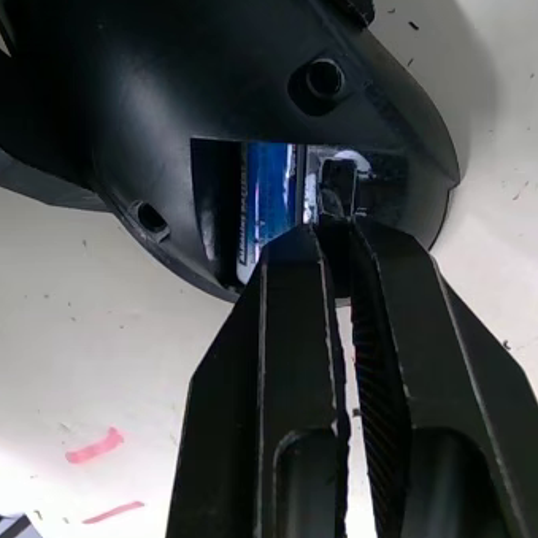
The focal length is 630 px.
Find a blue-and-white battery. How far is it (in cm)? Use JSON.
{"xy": [269, 213], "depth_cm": 11.3}
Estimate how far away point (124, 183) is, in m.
0.113
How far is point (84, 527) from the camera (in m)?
0.188
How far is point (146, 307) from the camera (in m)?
0.156
